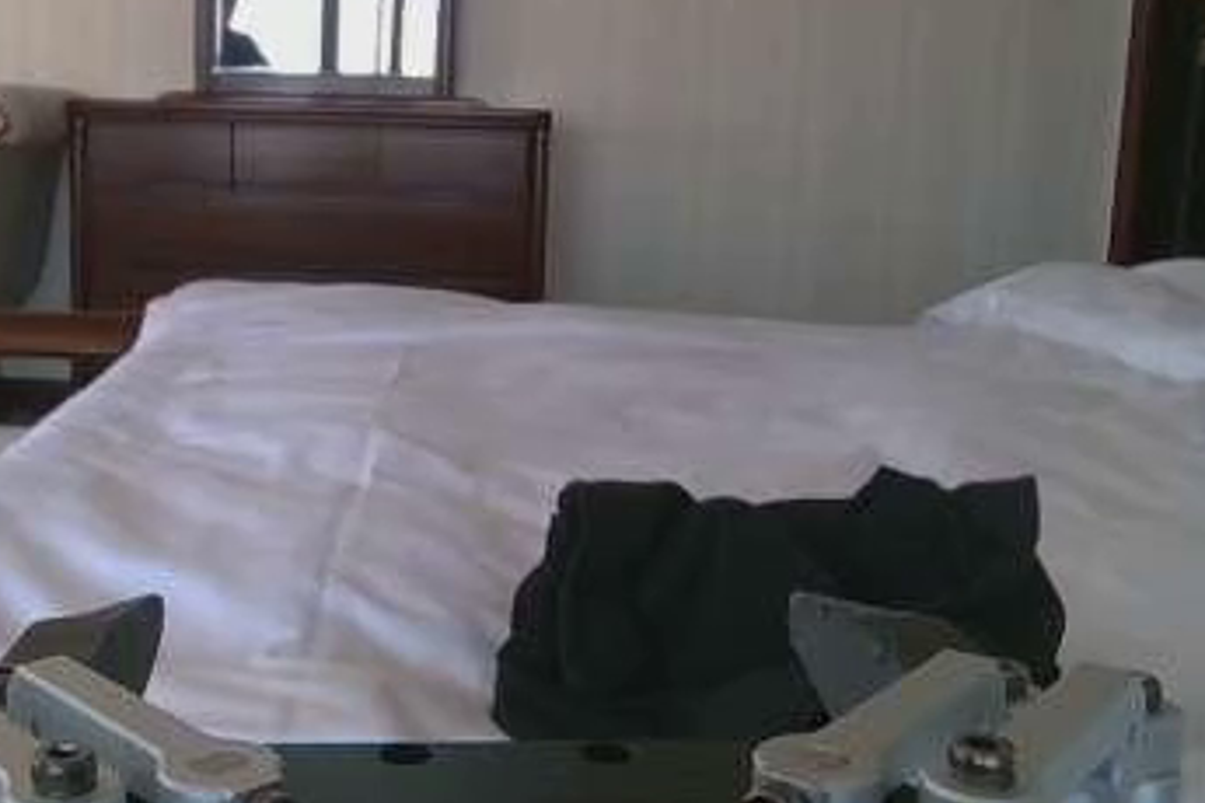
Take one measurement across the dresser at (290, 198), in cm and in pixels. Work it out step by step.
True size: about 111.3 cm
Edge pixels: (75, 204), (546, 192)
Apparent size = sqrt((546 - 75)^2 + (204 - 192)^2) = 471 px
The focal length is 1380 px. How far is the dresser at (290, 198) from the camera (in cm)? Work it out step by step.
Distance = focal length * true size / apparent size = 1380 * 111.3 / 471 = 326.1 cm
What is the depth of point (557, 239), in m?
3.712
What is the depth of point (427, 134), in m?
3.210
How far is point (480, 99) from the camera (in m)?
3.656
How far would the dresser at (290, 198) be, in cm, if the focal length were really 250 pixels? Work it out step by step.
Distance = focal length * true size / apparent size = 250 * 111.3 / 471 = 59.1 cm
